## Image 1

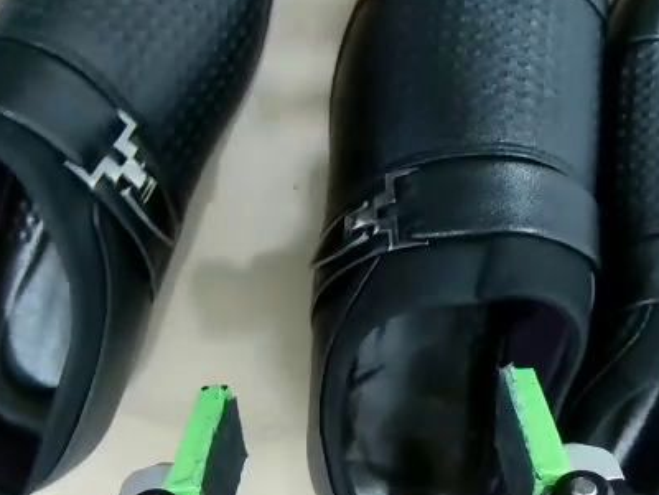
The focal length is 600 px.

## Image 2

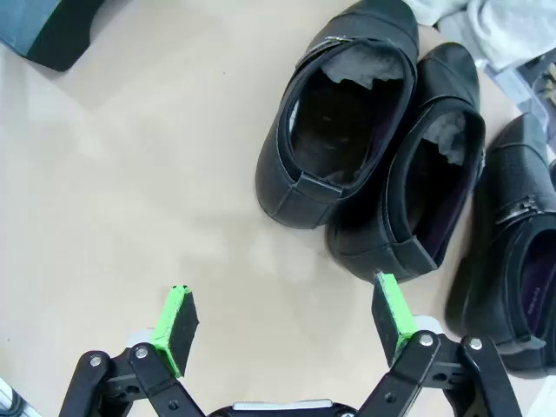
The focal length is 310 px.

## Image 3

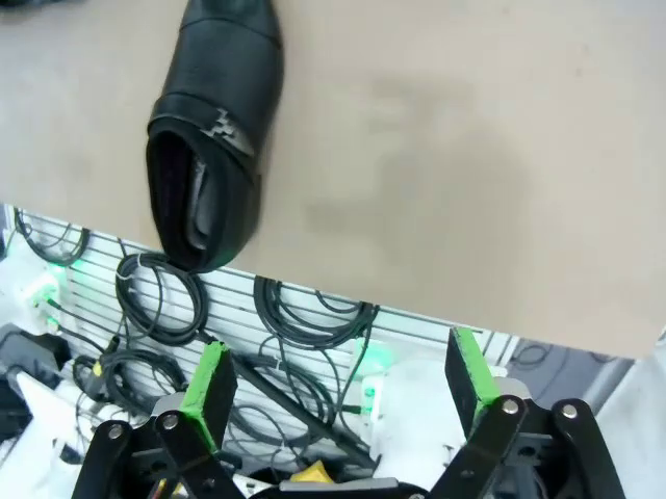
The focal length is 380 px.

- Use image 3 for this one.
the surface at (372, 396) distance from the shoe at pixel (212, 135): 44.9cm.
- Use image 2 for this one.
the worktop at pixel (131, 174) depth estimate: 23.9cm.
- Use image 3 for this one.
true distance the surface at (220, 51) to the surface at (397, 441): 46.0cm.
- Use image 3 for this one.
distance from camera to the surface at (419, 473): 38.4cm.
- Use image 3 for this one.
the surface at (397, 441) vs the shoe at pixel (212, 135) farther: The surface at (397, 441).
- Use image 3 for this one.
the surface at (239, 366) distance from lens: 59.9cm.
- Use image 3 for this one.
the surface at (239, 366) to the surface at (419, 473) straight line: 34.3cm.
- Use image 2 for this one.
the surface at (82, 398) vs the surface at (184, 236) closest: The surface at (82, 398).
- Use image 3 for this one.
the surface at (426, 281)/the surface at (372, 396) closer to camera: The surface at (426, 281).
